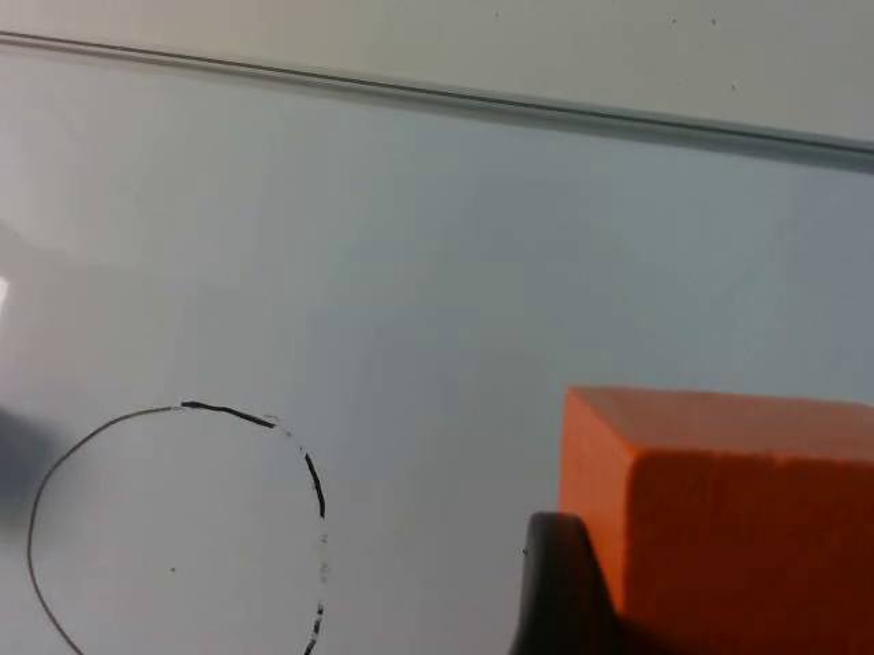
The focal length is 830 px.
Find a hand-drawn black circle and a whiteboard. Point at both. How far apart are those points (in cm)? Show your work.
Hand-drawn black circle: pixel (179, 524), depth: about 37.6 cm
Whiteboard: pixel (451, 261), depth: about 40.3 cm
Offset across the image: about 17.3 cm
Depth offset = 40.3 - 37.6 = 2.7 cm
Total distance = sqrt(offset across the image^2 + depth offset^2) = sqrt(17.3^2 + 2.7^2) = 17.5 cm
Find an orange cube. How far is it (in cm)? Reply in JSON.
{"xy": [738, 519], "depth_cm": 9.2}
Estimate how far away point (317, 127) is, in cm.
43.1
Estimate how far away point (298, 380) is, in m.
0.391
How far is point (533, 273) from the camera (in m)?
0.398
